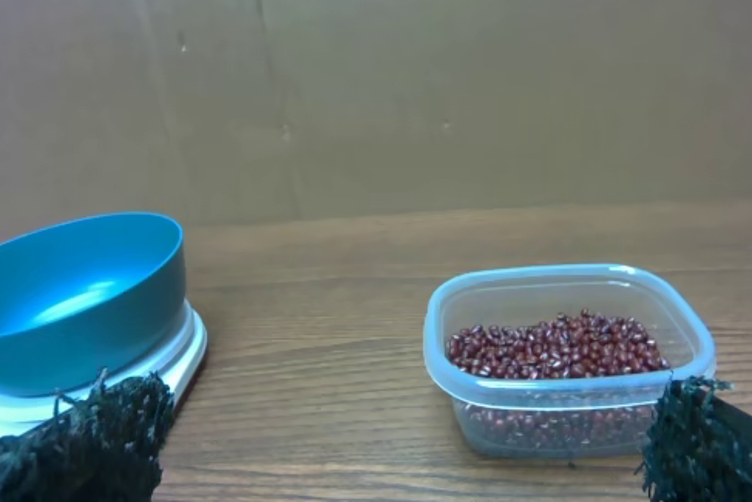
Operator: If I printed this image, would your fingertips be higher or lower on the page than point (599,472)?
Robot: Higher
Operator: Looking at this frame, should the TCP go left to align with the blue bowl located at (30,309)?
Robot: Yep
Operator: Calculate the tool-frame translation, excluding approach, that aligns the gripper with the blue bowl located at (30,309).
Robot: Left 307 mm, down 155 mm
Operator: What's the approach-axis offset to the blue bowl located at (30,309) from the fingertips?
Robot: 254 mm
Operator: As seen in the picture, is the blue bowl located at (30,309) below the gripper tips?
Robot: Nope
